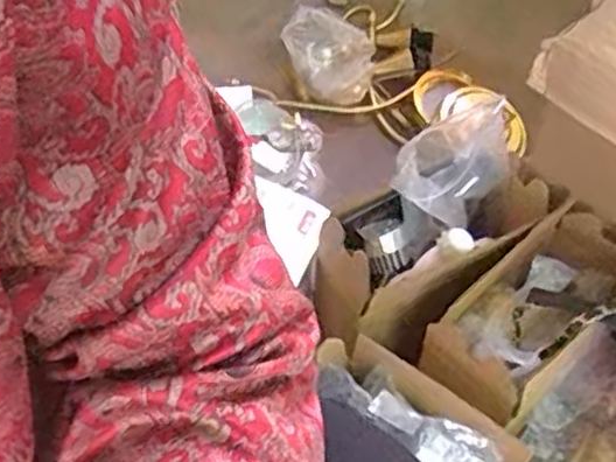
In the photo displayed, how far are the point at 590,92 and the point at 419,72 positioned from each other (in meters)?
0.448

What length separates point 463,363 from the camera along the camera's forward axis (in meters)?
0.659

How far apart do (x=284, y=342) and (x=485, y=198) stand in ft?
1.843

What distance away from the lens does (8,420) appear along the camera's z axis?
19.9cm

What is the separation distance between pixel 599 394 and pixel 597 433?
0.122ft

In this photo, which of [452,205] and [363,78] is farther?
[363,78]

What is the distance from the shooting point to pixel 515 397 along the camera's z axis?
63.2 cm

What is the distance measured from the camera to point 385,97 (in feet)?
3.452

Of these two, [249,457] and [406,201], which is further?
[406,201]

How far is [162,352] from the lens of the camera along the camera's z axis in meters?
0.252

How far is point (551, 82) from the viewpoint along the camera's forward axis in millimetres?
638

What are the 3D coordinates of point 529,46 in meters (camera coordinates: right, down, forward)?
(0.359, -0.300, 1.239)

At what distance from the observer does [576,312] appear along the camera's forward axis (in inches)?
25.83

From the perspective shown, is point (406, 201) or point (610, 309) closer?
point (610, 309)

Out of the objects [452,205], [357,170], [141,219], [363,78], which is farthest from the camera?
[357,170]

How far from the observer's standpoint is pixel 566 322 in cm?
66.0

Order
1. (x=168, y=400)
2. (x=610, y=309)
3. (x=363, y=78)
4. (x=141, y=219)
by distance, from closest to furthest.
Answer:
(x=141, y=219) < (x=168, y=400) < (x=610, y=309) < (x=363, y=78)

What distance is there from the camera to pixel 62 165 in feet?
0.632

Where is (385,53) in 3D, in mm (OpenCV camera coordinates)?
(114, -263, 1118)

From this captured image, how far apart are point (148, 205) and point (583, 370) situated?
0.553 meters

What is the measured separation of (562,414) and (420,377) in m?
0.149

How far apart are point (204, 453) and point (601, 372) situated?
20.58 inches

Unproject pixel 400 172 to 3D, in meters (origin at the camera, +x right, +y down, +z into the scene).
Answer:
(0.087, -0.055, 0.710)
